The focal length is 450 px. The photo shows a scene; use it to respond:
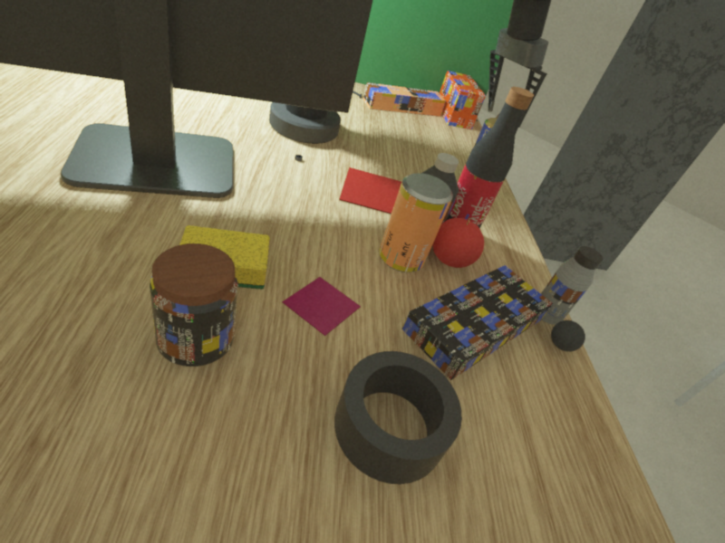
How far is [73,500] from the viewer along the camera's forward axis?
0.333 meters

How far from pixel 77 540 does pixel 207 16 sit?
1.833 ft

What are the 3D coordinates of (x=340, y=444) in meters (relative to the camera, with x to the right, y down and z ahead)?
(-0.020, 0.158, 0.410)

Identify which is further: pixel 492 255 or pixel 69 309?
pixel 492 255

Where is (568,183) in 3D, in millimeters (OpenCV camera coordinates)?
(904, -387, 1970)

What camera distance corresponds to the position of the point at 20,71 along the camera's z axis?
2.560ft

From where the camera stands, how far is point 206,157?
2.289ft

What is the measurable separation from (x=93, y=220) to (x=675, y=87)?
78.66 inches

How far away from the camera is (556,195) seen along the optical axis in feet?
6.605

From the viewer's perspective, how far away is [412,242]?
578 millimetres

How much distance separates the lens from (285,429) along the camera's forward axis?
41.1 centimetres

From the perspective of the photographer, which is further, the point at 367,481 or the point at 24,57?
the point at 24,57

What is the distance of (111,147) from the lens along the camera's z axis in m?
0.657

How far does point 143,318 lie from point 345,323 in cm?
21.5

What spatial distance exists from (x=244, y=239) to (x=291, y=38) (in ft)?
0.910

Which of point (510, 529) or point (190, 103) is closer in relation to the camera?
point (510, 529)

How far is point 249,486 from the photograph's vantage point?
0.368 m
